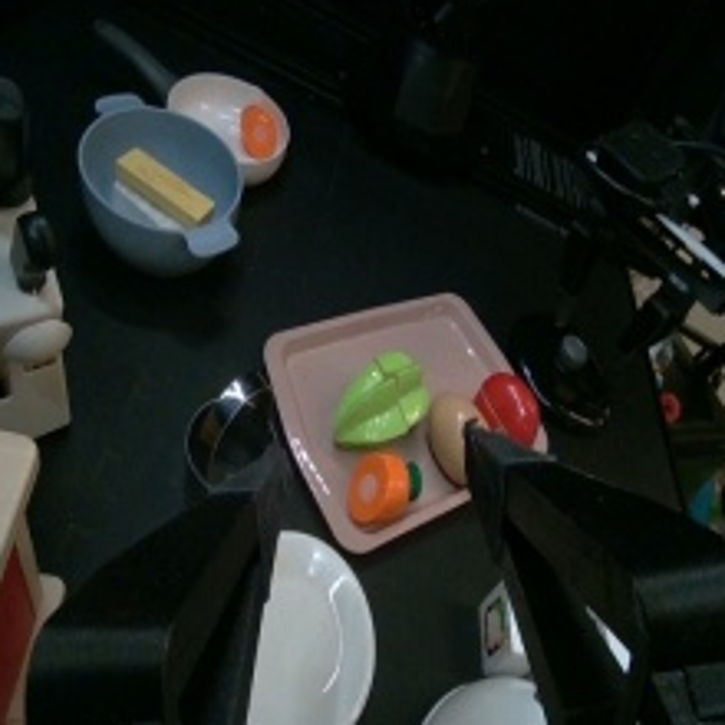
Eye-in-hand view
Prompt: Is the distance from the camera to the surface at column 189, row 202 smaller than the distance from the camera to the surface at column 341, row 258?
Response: Yes

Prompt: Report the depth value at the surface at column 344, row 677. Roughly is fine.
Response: About 31 centimeters

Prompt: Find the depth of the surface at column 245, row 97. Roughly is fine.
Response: About 61 centimeters

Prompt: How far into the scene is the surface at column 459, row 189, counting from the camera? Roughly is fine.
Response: About 69 centimeters

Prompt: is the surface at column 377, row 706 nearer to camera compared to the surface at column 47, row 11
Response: Yes

